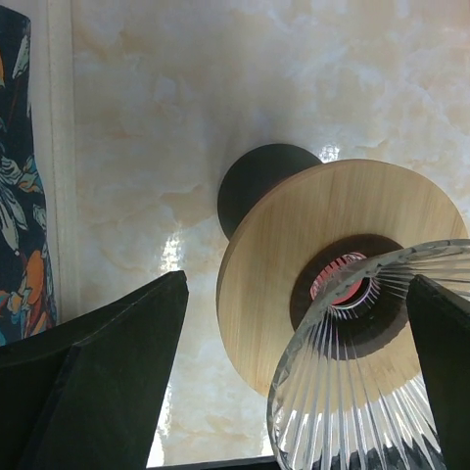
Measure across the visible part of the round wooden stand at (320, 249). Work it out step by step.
Real span ≈ 10.1 cm
Opposite edges: (220, 329), (417, 174)
Span in pixels = √((417 - 220)² + (329 - 174)²) = 251 px
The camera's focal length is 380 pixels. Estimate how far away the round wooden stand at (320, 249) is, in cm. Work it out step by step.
Distance from the camera = focal length · real span / span in pixels = 380 · 10.1 / 251 = 15.3 cm
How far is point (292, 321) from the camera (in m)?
0.161
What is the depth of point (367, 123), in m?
0.296
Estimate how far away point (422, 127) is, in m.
0.310
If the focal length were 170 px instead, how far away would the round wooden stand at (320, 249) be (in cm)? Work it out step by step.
Distance from the camera = focal length · real span / span in pixels = 170 · 10.1 / 251 = 6.8 cm
